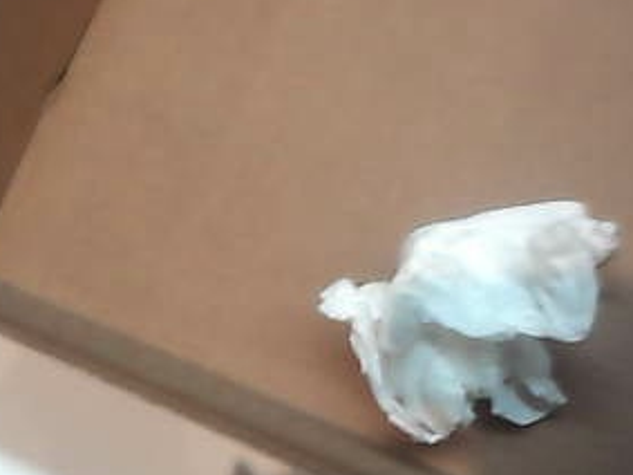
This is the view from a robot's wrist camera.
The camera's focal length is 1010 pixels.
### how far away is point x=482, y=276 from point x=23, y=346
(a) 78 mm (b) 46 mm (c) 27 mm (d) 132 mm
d

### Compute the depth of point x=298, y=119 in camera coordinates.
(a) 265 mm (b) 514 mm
a

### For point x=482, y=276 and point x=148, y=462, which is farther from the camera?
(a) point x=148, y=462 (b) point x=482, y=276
a

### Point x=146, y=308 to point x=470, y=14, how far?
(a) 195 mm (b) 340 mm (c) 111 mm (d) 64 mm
c

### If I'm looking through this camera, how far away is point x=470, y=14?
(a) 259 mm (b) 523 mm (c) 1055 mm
a

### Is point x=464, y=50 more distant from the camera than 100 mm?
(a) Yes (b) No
a

